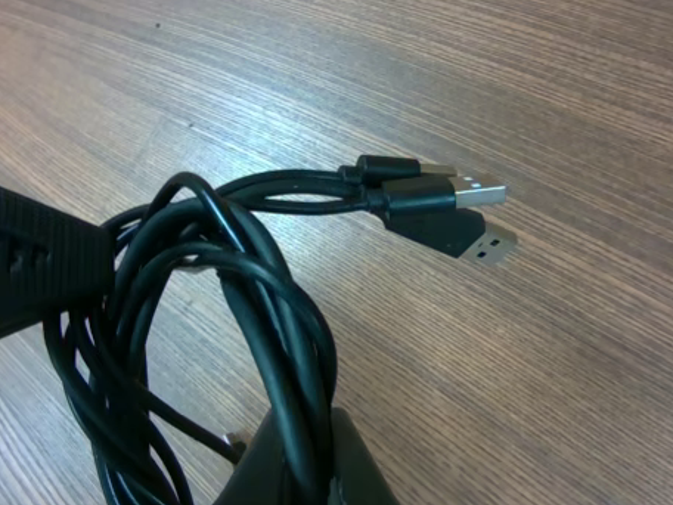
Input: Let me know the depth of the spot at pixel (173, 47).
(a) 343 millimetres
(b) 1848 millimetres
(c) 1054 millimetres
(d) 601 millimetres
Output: a
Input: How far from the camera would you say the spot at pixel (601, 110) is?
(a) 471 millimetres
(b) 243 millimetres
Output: b
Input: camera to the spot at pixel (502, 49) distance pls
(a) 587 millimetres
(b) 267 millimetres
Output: b
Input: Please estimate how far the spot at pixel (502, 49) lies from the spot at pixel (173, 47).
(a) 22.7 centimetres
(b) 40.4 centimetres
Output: a
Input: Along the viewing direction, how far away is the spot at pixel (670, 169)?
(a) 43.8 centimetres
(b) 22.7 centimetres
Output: b
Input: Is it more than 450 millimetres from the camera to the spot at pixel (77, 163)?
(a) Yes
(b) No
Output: b
